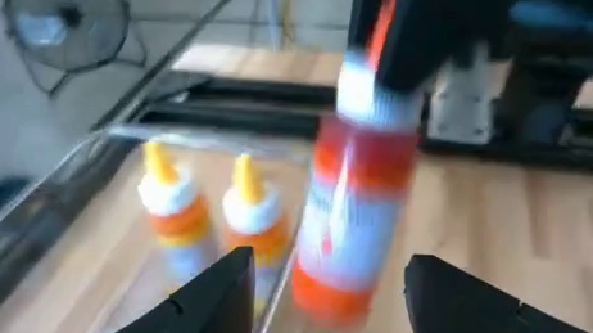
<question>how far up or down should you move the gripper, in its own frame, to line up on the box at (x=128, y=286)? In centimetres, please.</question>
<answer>down 9.5 centimetres</answer>
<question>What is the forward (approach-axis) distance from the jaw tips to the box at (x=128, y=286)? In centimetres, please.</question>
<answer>roughly 14.3 centimetres</answer>
